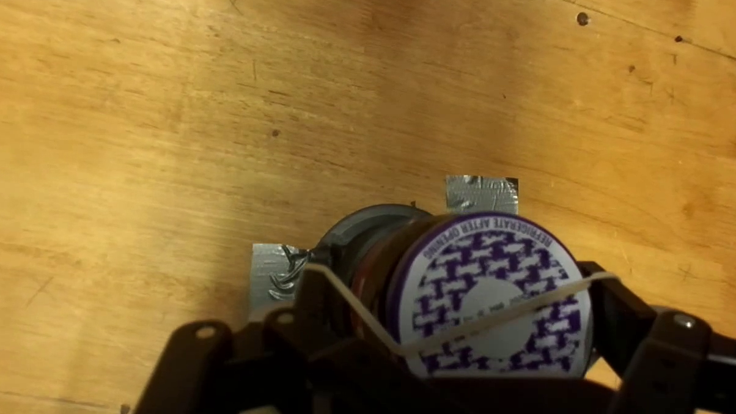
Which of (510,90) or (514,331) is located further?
(510,90)

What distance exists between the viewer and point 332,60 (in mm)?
273

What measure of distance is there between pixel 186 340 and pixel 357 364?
42 millimetres

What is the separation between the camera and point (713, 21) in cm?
33.4

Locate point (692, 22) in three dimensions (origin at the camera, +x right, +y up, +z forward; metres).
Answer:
(0.237, 0.134, 0.330)

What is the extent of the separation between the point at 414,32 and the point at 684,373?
246 mm

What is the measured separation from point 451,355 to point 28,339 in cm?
22.2

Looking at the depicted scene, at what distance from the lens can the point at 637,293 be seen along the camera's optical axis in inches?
11.98

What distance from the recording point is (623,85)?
0.314 meters

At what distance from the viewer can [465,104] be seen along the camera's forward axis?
0.949 feet

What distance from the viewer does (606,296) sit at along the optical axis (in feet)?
0.445

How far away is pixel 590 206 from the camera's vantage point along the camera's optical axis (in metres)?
0.302

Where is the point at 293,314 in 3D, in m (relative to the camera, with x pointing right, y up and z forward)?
(-0.019, -0.028, 0.116)

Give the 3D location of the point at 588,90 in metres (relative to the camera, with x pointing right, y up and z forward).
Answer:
(0.151, 0.080, 0.309)

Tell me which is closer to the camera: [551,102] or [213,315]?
[213,315]

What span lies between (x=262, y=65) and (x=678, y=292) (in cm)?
31.4

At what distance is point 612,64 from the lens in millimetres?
314

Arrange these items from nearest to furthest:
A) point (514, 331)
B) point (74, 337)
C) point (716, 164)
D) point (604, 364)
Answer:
1. point (514, 331)
2. point (74, 337)
3. point (604, 364)
4. point (716, 164)

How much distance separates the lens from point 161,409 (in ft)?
0.273

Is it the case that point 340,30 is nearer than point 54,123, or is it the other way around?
point 54,123

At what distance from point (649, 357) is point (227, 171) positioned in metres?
0.220

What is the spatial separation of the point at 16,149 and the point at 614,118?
0.364 m

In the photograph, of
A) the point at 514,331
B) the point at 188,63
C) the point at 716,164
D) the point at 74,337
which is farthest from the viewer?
the point at 716,164
